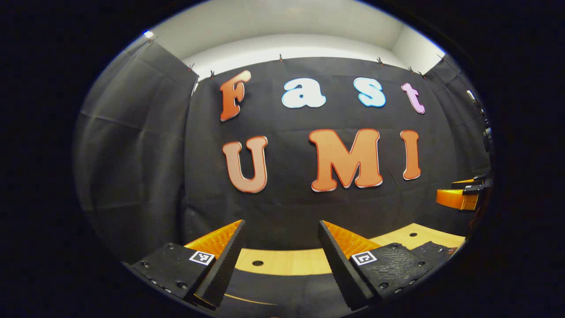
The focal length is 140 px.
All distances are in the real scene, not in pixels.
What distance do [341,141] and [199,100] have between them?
1.01m

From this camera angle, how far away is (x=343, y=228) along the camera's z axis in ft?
2.00

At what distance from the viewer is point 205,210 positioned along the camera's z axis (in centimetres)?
75.5

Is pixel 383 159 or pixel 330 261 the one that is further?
pixel 383 159

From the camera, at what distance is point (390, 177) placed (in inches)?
23.97

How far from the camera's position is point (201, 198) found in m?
0.76

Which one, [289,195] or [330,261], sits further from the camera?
[289,195]

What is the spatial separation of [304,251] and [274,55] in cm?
155.7

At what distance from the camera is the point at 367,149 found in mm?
616

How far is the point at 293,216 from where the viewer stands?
0.68m

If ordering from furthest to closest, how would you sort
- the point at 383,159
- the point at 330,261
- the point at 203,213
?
1. the point at 203,213
2. the point at 383,159
3. the point at 330,261

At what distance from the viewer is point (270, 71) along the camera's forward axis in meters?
0.77

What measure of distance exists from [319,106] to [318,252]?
866 mm

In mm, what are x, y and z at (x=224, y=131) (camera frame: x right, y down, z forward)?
(-354, -210, 799)

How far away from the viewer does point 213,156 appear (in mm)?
787

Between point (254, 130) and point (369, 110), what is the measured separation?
660mm

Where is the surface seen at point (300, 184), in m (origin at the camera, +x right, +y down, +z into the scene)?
(0.088, 0.125, 0.671)
